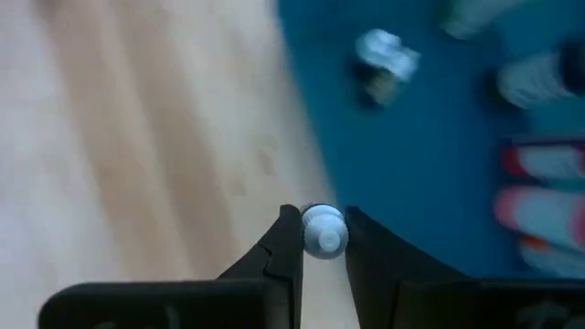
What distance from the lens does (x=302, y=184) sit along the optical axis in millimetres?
222

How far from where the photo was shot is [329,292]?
0.23 metres

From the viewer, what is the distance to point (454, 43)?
0.758 ft

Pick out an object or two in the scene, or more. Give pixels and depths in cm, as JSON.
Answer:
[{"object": "blue plastic tray", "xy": [412, 156], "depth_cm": 22.8}, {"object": "pale wooden plank table", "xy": [137, 137], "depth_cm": 21.1}]

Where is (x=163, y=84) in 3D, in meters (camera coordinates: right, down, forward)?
(-0.093, -0.058, 0.212)

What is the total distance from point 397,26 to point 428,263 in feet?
0.70

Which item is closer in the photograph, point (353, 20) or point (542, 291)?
point (542, 291)

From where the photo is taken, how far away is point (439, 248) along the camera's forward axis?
9.06 inches

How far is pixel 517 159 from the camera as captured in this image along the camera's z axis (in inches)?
8.95

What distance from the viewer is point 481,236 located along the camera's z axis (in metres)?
0.23

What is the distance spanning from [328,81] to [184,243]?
0.521 ft

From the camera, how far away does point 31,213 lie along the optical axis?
20.5 centimetres

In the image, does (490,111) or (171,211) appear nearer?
(171,211)

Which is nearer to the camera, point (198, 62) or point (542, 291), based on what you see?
point (542, 291)

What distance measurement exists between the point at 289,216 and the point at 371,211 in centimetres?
14.3

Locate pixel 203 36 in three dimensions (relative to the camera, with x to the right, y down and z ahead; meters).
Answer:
(-0.065, -0.094, 0.214)

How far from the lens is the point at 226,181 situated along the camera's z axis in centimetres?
21.7
